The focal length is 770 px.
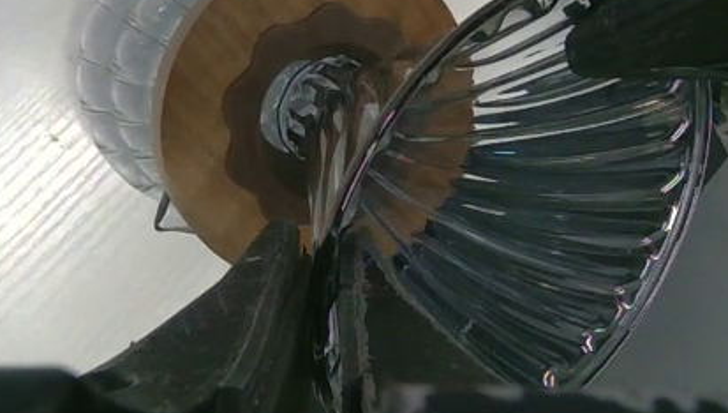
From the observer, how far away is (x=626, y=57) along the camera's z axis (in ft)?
0.475

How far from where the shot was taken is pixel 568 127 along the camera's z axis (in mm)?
184

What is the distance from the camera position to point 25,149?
11.16 inches

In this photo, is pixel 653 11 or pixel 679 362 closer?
pixel 653 11

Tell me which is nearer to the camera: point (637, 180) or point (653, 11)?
point (653, 11)

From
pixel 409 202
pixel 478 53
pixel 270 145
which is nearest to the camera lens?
pixel 478 53

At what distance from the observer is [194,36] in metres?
0.194

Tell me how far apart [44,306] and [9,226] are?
0.037 meters

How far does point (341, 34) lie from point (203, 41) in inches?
1.56

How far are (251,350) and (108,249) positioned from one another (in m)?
0.244

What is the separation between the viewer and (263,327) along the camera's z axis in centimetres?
9.2

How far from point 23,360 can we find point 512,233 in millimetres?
216

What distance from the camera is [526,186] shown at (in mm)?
191

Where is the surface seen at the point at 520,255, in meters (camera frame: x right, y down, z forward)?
(0.039, 0.012, 0.193)

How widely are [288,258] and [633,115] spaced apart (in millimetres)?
101

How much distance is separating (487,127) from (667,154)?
0.143 feet

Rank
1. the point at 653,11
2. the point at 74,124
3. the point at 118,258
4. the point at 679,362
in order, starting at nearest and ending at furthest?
the point at 653,11
the point at 74,124
the point at 118,258
the point at 679,362

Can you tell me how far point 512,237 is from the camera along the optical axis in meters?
0.194

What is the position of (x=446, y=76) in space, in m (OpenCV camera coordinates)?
(0.019, -0.030, 0.172)

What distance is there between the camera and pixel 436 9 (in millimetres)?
225

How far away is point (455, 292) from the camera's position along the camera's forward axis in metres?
0.192

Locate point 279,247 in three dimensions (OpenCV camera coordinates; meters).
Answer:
(-0.014, 0.007, 0.125)

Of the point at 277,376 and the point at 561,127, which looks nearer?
the point at 277,376
